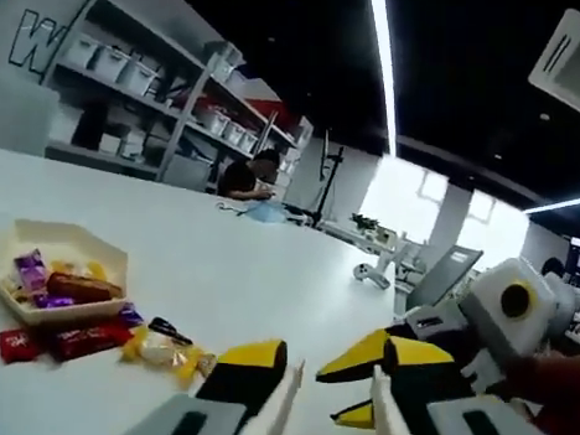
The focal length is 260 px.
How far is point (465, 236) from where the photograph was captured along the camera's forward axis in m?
4.447

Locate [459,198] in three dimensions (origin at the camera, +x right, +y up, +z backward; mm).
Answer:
(3556, 426, -4708)

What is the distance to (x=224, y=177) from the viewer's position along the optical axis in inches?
89.13

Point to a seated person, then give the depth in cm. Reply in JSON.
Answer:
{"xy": [255, 175], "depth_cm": 231.9}

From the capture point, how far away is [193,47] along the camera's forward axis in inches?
100.33

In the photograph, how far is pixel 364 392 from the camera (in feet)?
0.785

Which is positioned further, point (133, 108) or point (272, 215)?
point (133, 108)

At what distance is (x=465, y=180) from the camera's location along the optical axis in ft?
15.048

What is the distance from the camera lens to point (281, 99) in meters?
4.493

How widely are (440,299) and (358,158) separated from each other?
17.435ft

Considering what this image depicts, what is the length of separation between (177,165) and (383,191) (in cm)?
423.1

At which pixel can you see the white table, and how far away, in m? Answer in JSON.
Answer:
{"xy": [241, 262], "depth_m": 0.574}

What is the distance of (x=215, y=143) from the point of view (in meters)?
3.191

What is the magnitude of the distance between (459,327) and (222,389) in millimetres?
166

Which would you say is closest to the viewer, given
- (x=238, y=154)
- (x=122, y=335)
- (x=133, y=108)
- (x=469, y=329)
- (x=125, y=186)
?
(x=469, y=329)

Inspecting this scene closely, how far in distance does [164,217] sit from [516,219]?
240.27 inches

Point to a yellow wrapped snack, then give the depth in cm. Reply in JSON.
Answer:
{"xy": [166, 351], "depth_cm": 18.8}

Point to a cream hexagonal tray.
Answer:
(5, 252)

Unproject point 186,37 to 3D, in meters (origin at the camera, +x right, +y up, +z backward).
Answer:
(-1.318, 2.094, -2.384)

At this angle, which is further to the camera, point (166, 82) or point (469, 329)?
point (166, 82)

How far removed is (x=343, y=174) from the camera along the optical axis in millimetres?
5677
